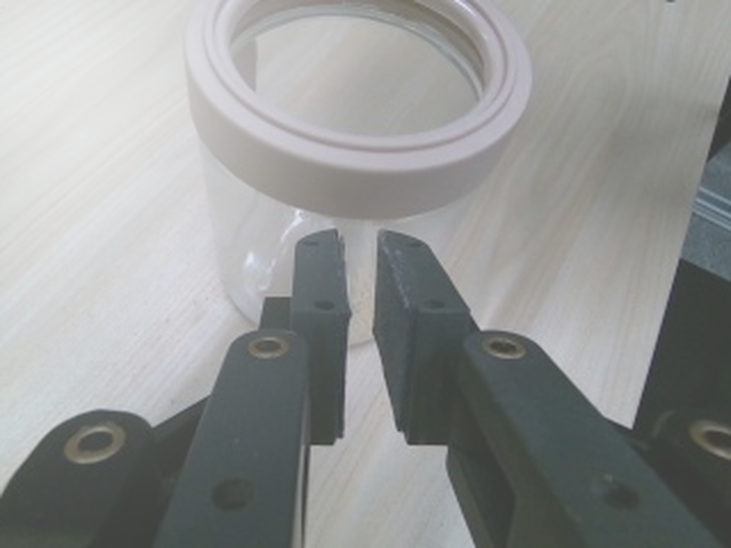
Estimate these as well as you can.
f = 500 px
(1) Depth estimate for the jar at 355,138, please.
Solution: Its depth is about 9.6cm.
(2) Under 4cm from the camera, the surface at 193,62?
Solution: No.
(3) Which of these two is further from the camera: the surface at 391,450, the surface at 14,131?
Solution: Farther: the surface at 14,131
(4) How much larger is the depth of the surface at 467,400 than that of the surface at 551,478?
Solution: 2.1cm more distance.
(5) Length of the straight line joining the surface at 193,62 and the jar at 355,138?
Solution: That's roughly 3.9cm.
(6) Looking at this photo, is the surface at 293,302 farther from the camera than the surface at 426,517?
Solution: No.
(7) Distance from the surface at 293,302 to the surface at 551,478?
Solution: 4.6cm or so.
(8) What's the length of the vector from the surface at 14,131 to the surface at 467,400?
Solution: Around 22.1cm, point to point.
